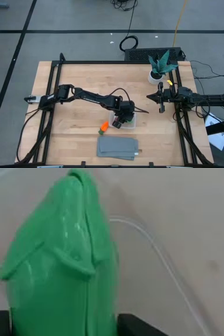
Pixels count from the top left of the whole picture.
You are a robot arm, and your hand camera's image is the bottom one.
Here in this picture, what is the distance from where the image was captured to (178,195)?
0.425 ft

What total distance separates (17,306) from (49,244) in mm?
17

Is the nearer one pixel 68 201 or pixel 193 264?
pixel 68 201

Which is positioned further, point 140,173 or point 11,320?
point 140,173

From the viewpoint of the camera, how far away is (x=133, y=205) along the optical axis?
0.416 ft

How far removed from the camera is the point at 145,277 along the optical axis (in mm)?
123

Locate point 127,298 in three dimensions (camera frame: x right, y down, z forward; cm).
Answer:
(0.4, 1.5, 12.1)

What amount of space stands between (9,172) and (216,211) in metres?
0.068

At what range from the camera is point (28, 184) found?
123 mm

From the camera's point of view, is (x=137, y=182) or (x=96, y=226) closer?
(x=96, y=226)

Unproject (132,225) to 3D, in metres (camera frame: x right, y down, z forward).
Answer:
(0.006, -0.008, 0.126)

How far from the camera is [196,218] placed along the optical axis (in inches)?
5.07

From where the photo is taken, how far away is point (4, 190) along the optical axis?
121mm

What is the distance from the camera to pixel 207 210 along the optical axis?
5.11 inches

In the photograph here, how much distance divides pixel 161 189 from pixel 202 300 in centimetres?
3.8

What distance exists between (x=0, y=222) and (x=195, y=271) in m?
0.064

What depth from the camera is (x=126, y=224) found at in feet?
0.411
